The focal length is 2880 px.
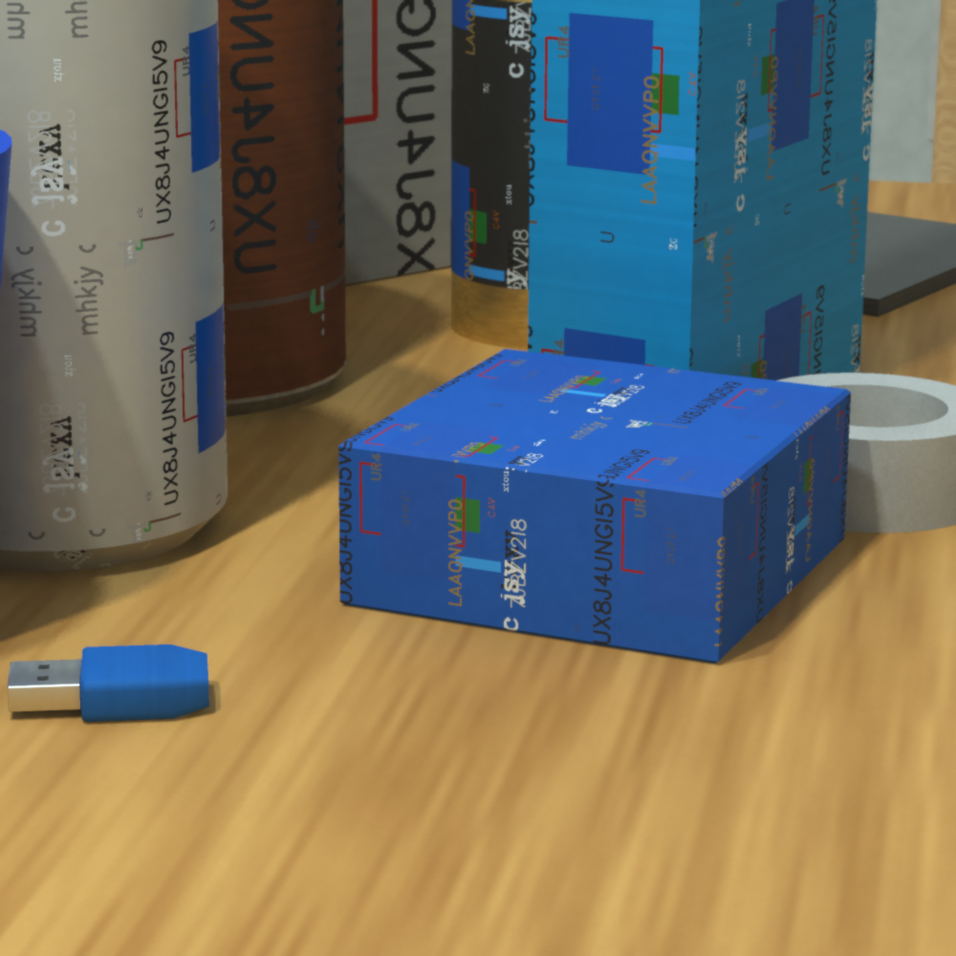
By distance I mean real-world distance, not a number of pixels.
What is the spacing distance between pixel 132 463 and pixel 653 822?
0.147 m

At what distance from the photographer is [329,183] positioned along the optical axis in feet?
2.126

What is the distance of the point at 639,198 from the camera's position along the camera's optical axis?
59.1 cm

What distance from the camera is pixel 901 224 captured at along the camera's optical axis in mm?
824

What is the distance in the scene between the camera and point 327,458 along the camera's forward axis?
2.022 feet

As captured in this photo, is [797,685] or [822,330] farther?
[822,330]

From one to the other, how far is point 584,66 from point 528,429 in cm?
10.0

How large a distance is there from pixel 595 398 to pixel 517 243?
15.7 cm

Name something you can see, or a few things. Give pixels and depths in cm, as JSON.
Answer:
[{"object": "plug", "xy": [114, 683], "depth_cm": 47.0}]

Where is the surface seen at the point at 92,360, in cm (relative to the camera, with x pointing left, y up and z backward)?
(7.1, 2.1, -52.8)

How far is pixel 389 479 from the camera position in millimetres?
516

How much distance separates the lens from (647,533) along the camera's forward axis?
49.8cm

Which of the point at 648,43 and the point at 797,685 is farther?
the point at 648,43

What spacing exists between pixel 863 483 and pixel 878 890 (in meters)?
0.165

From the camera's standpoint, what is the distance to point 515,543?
0.509m

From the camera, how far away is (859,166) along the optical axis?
0.657m

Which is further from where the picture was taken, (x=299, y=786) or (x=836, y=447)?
(x=836, y=447)

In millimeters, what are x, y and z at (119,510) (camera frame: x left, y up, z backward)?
(67, -6, -539)
